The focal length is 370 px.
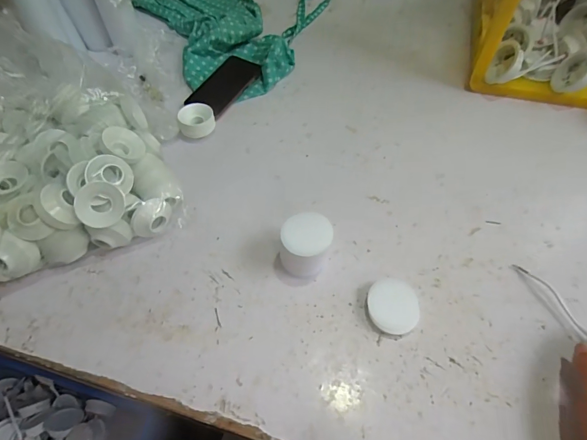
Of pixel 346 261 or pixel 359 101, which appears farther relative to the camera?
pixel 359 101

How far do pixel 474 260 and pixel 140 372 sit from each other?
439 millimetres

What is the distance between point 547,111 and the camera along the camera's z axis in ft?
2.198

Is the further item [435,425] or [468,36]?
[468,36]

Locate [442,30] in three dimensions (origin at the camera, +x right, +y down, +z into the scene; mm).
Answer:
(328, -419, 820)

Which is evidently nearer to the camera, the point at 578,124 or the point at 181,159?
the point at 181,159

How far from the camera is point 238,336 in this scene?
438mm

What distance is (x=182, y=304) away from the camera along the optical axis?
0.460 m

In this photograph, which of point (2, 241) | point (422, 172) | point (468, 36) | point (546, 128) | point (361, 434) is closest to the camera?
point (361, 434)

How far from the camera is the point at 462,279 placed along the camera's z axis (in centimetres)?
48.3

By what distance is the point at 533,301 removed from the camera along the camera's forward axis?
465 millimetres

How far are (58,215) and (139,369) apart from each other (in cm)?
20.8

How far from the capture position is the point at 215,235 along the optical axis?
51.6 centimetres

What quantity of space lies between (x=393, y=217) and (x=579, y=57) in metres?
0.461

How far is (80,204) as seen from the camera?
1.461 feet

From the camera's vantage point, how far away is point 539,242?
0.513m

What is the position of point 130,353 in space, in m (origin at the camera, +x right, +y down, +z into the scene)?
(-0.189, 0.155, 0.427)

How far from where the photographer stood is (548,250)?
505 mm

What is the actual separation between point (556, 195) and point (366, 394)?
16.49 inches

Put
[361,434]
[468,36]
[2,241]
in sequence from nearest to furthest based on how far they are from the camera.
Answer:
[361,434] → [2,241] → [468,36]

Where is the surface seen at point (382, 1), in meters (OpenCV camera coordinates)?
(0.210, -0.519, 0.880)

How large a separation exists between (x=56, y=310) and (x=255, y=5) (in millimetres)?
728

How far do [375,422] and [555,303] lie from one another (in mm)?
268
